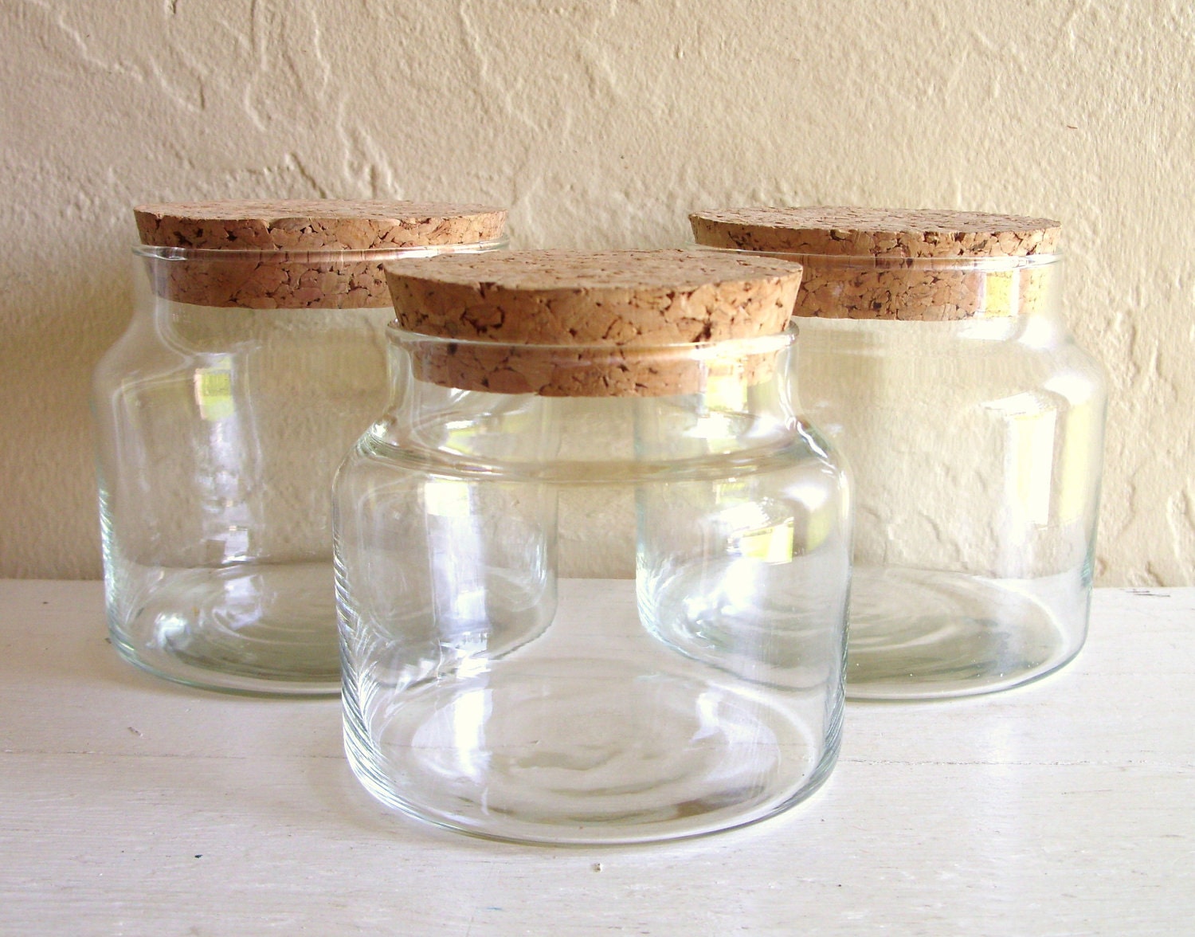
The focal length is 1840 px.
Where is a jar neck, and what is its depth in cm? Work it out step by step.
Pixel: (594, 420)
Edges: (389, 401), (791, 398)
Size in pixels = √((791 - 389)² + (401 - 398)²) = 402 px
Physical size ≈ 9.8 cm
Distance from the camera = focal length × physical size / size in pixels = 1840 × 9.8 / 402 = 44.9 cm
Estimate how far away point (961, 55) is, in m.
0.555
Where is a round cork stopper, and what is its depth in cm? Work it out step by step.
Pixel: (587, 318)
Edges: (401, 322), (791, 311)
Size in pixels = √((791 - 401)² + (322 - 311)²) = 390 px
Physical size ≈ 8.7 cm
Distance from the camera = focal length × physical size / size in pixels = 1840 × 8.7 / 390 = 41.0 cm
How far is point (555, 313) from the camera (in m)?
0.402
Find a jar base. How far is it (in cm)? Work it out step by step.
Pixel: (585, 743)
Edges: (346, 743), (836, 747)
Size in pixels = √((836 - 346)² + (747 - 743)²) = 490 px
Physical size ≈ 12.2 cm
Distance from the camera = focal length × physical size / size in pixels = 1840 × 12.2 / 490 = 45.8 cm
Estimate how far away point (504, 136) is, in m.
0.563
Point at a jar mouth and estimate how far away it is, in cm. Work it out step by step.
Pixel: (609, 346)
Edges: (389, 336), (791, 343)
Size in pixels = √((791 - 389)² + (343 - 336)²) = 402 px
Physical size ≈ 9.1 cm
Distance from the camera = focal length × physical size / size in pixels = 1840 × 9.1 / 402 = 41.7 cm
